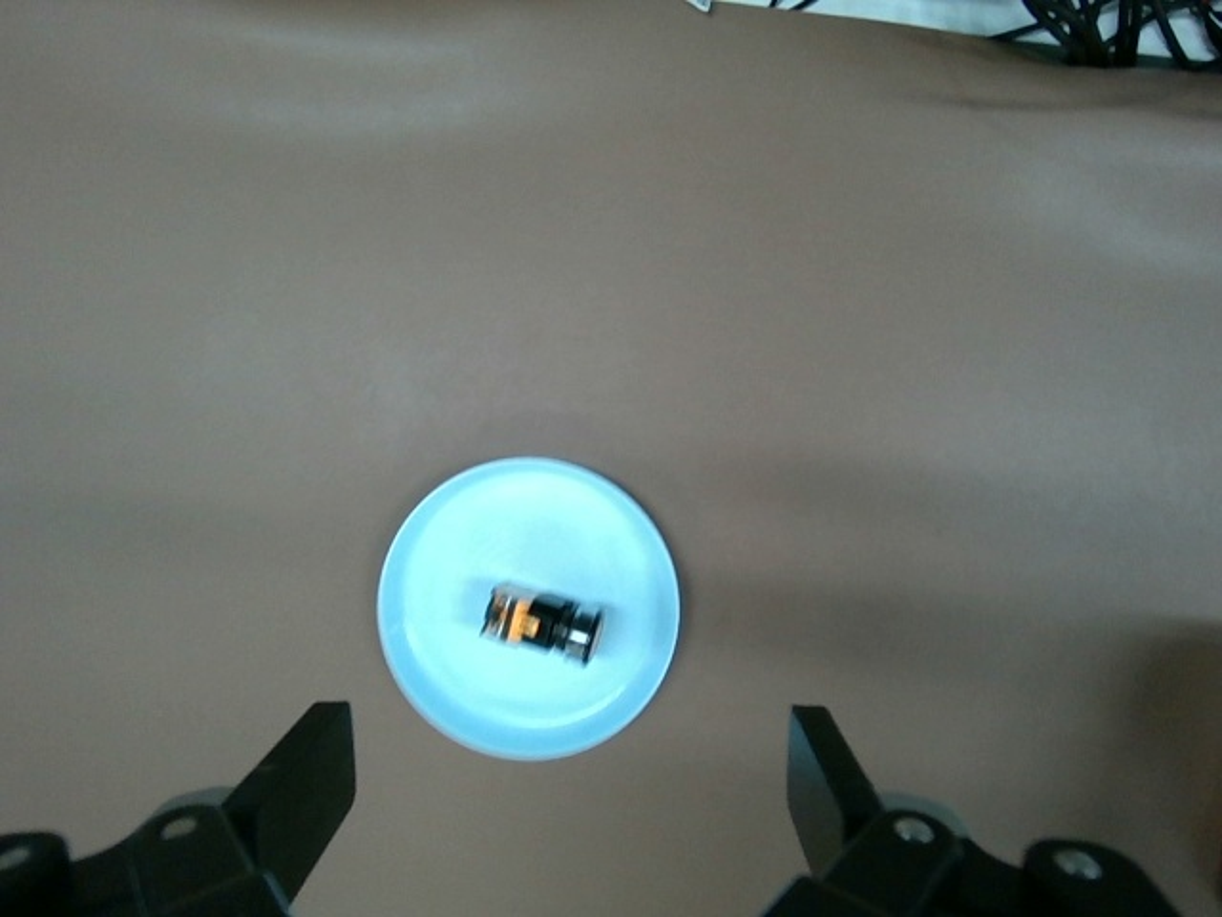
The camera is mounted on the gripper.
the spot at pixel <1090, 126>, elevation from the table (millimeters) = 0
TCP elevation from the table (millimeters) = 306
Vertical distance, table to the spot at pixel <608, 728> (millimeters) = 15
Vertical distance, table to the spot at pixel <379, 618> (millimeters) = 19
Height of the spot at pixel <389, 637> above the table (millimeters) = 16
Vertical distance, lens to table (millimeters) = 467
